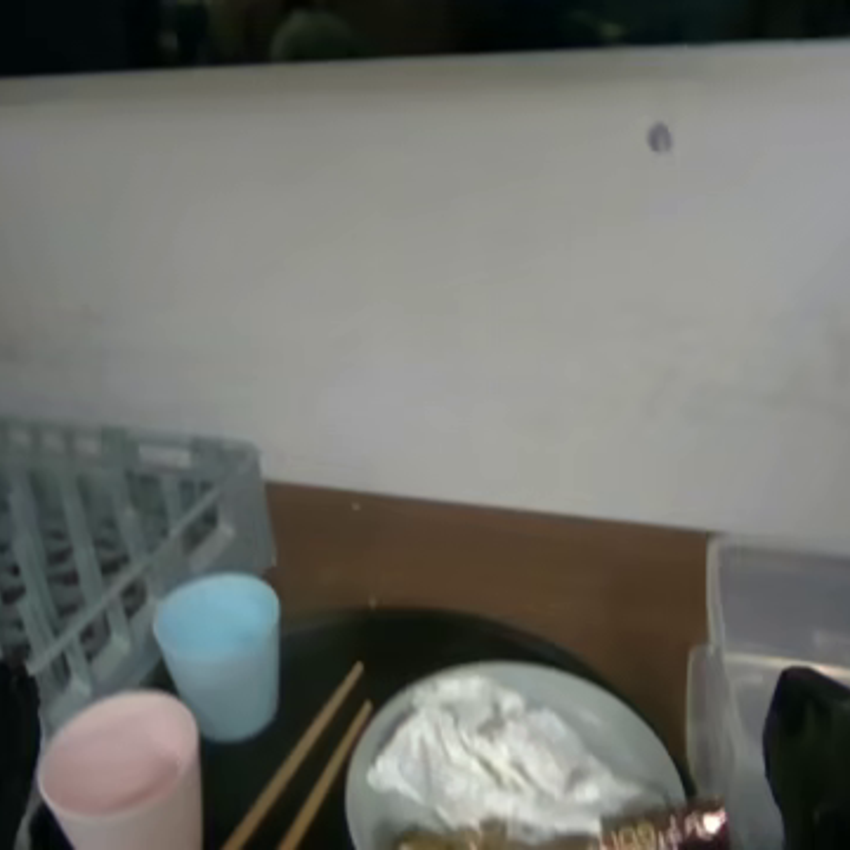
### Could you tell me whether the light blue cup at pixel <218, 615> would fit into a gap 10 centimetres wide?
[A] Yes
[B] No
[A] Yes

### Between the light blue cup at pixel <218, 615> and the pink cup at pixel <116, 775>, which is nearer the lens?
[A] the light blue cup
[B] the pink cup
[B] the pink cup

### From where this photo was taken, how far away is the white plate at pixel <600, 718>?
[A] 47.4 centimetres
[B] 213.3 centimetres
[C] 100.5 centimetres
[A] 47.4 centimetres

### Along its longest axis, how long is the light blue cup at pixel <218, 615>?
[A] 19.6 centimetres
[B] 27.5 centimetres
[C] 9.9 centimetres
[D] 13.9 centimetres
[C] 9.9 centimetres

